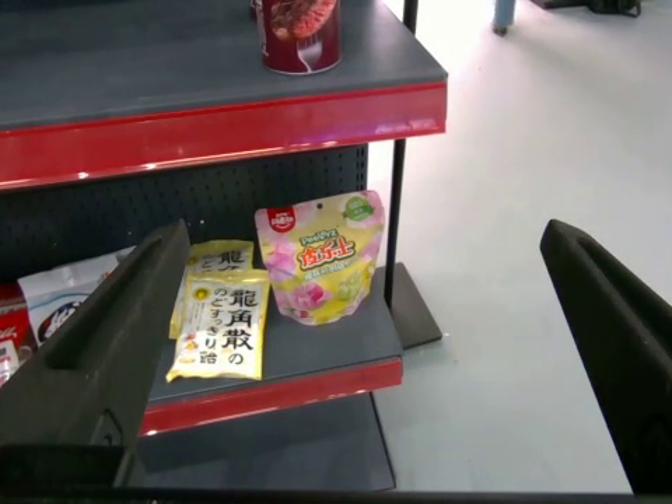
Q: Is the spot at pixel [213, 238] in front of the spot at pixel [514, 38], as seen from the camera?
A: yes
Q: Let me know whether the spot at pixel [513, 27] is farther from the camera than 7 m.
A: no
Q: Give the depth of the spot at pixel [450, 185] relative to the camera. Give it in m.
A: I'd say 1.82 m.
